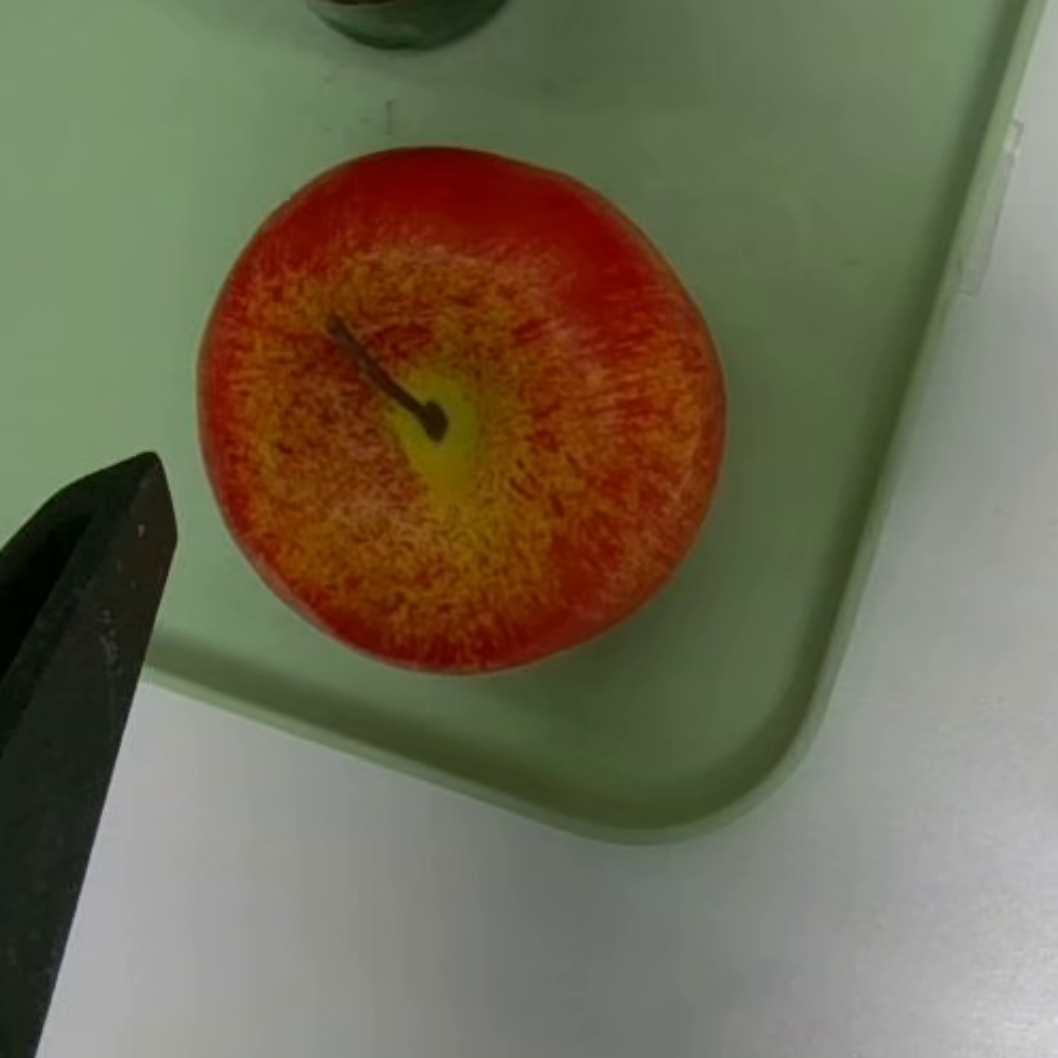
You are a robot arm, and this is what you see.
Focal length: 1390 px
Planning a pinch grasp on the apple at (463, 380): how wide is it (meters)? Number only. 0.074
